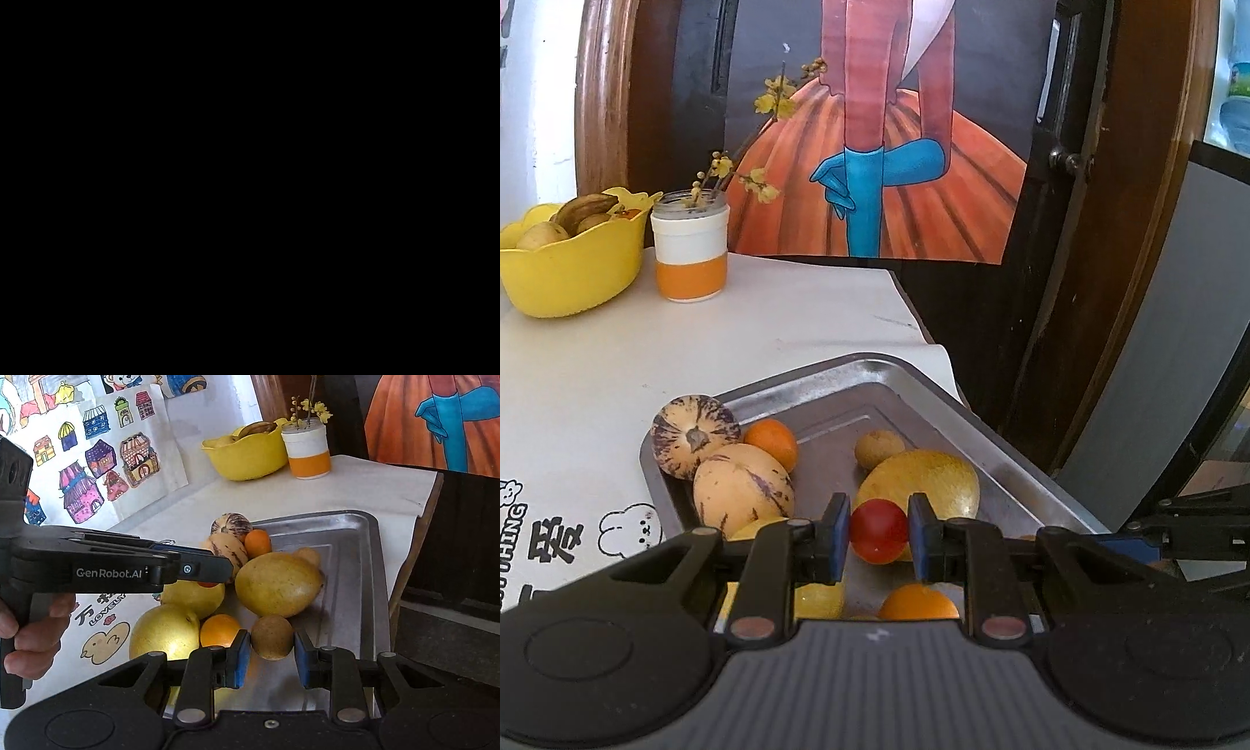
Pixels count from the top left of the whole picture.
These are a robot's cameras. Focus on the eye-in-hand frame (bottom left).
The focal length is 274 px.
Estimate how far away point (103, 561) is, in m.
0.105
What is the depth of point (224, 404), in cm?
59.2
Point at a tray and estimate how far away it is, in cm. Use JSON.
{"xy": [357, 553], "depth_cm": 26.4}
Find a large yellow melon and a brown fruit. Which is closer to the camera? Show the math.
Large yellow melon: at (278, 584), depth ~ 19.9 cm
Brown fruit: at (271, 636), depth ~ 13.7 cm
Comparison: 13.7 < 19.9
Answer: brown fruit
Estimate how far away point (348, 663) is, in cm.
8.4
